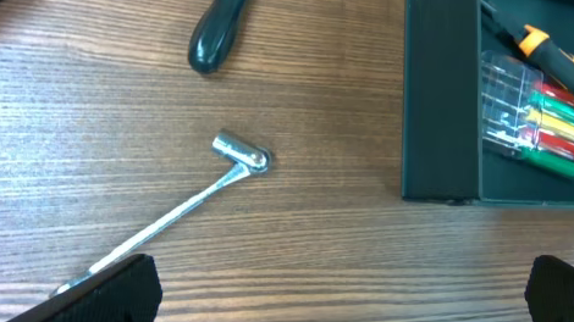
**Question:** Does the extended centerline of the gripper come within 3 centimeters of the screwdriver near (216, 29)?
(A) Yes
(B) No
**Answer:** B

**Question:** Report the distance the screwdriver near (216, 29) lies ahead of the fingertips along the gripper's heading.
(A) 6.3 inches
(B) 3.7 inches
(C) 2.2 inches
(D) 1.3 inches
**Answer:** A

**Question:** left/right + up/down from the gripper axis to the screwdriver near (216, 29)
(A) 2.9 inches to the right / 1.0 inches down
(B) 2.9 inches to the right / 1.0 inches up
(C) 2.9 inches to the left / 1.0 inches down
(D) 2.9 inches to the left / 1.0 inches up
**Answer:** D

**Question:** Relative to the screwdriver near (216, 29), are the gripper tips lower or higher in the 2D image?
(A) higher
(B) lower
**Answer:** B

